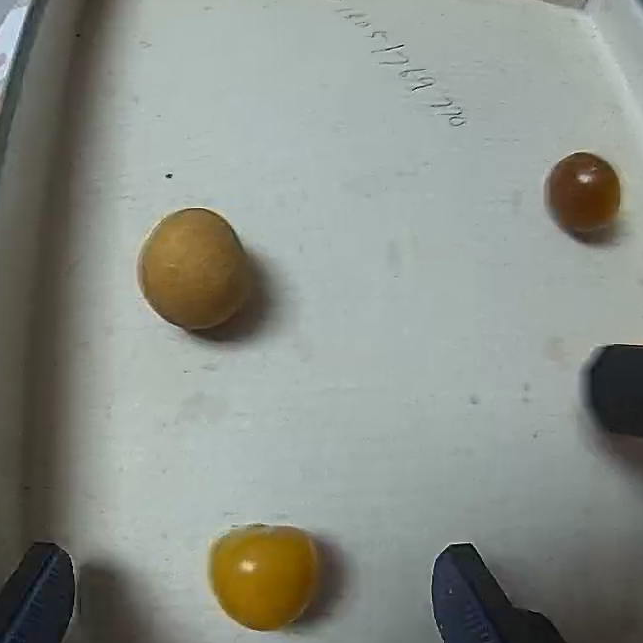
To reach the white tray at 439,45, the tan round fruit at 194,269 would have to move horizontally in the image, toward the right.
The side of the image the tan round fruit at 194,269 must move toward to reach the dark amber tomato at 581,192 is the right.
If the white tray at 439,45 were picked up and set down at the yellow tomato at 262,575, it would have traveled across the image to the left.
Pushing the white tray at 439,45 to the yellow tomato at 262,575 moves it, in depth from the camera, closer
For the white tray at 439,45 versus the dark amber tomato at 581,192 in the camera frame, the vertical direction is up.
